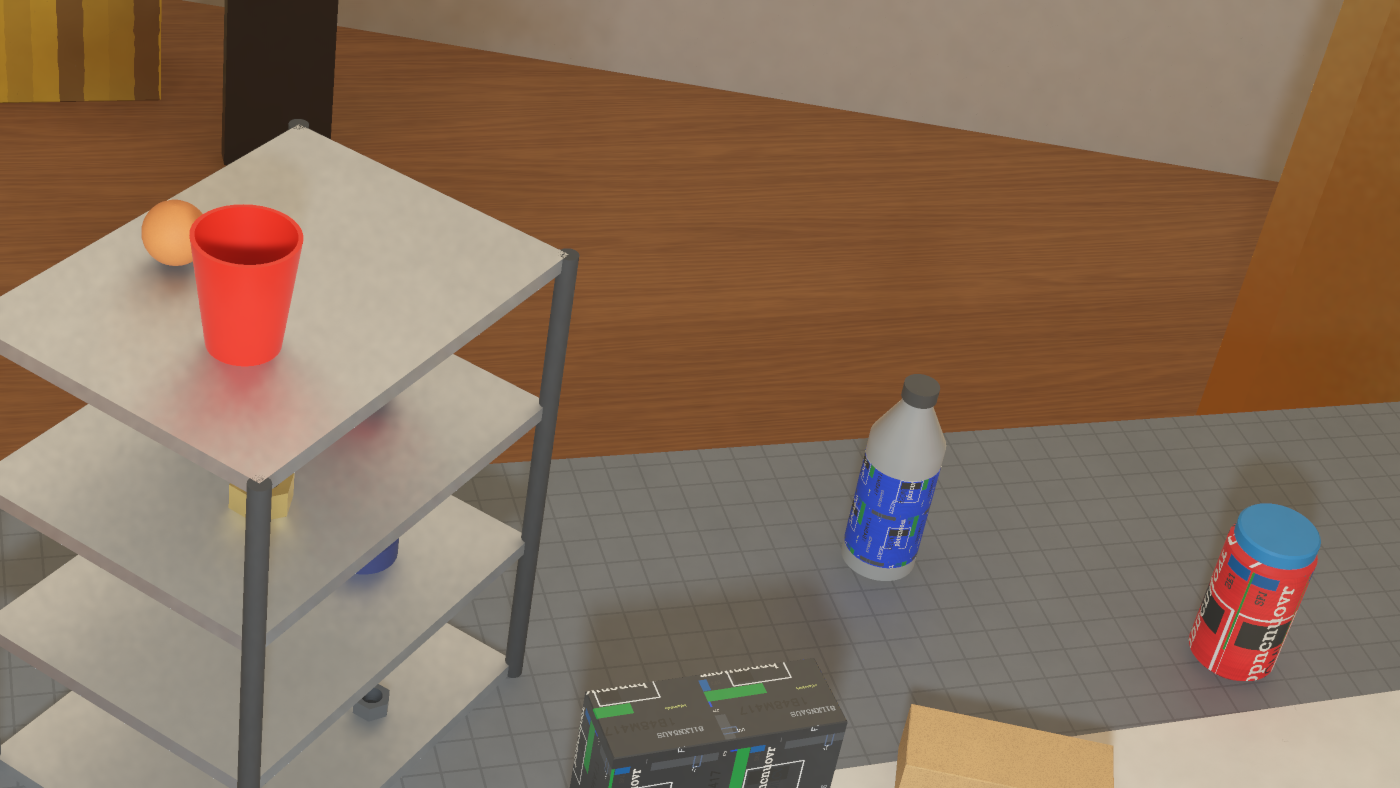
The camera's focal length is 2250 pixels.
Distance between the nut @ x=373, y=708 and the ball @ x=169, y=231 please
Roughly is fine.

0.4m.

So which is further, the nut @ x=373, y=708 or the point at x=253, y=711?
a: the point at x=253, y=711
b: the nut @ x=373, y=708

b

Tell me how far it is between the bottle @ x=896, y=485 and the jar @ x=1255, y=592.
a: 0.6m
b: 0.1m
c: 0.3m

c

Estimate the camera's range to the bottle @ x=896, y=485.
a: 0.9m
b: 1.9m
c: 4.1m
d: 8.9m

b

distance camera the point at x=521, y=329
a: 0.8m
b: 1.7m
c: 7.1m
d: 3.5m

d

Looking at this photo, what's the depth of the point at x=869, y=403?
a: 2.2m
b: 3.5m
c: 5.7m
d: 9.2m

b

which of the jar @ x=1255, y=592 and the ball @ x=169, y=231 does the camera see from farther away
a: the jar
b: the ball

a

